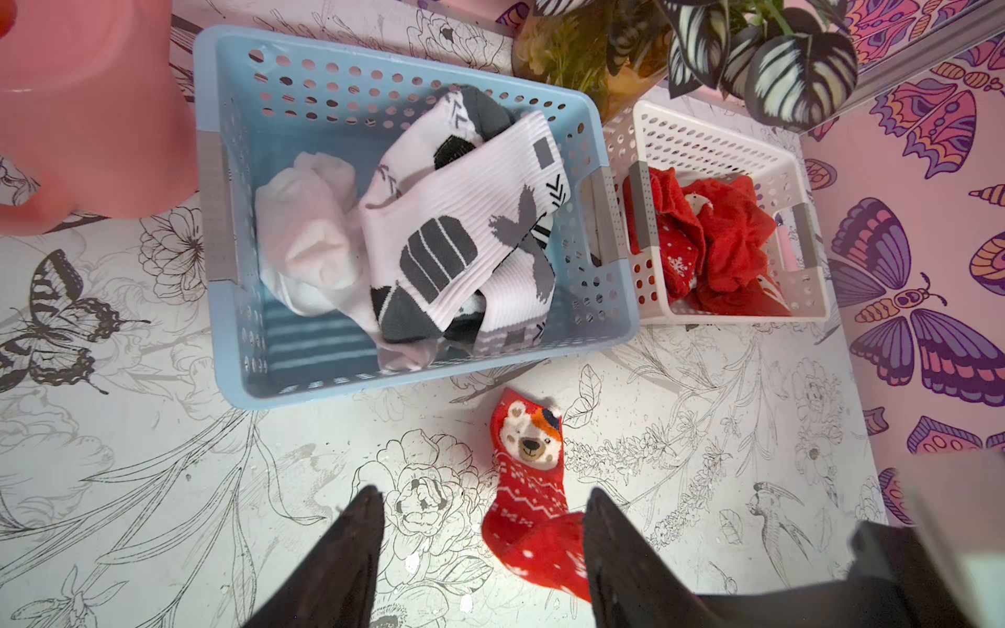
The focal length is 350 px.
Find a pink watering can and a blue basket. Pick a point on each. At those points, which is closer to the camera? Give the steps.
Pink watering can: pixel (96, 116), depth ≈ 16.3 cm
Blue basket: pixel (291, 94), depth ≈ 25.4 cm
Depths: 16.3 < 25.4
Answer: pink watering can
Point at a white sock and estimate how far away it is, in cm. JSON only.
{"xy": [441, 234], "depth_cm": 24.4}
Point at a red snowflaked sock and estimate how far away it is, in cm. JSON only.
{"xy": [525, 430], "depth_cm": 30.0}
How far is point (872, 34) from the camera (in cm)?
51.1
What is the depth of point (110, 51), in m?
0.15
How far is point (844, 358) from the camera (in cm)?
58.8
